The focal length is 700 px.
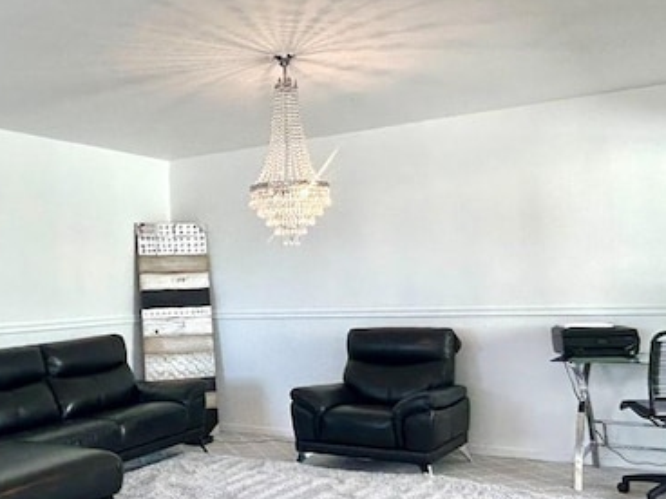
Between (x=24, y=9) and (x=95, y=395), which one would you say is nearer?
(x=24, y=9)

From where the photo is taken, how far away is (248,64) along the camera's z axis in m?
3.71

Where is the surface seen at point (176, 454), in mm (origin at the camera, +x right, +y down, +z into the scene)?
(-1169, 1533, 5133)

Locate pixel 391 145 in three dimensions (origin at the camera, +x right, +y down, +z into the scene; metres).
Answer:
(0.44, -0.81, 5.61)

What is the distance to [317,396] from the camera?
4.80 meters

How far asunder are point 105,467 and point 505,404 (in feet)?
9.63

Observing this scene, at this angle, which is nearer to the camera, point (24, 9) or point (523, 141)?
point (24, 9)

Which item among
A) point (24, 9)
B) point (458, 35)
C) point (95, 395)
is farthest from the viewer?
point (95, 395)

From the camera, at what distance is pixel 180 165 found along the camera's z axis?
6477 mm

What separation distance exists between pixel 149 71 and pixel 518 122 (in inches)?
108

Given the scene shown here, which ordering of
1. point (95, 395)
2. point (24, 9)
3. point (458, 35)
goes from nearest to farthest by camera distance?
point (24, 9)
point (458, 35)
point (95, 395)

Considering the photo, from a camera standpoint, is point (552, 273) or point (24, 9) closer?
point (24, 9)

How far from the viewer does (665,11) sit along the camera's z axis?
3.44m

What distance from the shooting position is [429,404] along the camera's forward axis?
443cm

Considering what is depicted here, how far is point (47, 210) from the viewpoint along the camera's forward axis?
5.24 metres

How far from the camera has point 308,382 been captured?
586cm

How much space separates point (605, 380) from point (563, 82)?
1.97 meters

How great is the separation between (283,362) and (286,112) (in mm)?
2778

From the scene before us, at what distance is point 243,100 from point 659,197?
9.02ft

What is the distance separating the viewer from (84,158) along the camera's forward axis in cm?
559

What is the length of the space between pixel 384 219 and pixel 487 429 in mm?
1732

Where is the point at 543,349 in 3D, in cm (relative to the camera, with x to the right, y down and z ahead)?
(144, 70, 511)

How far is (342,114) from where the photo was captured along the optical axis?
510 centimetres
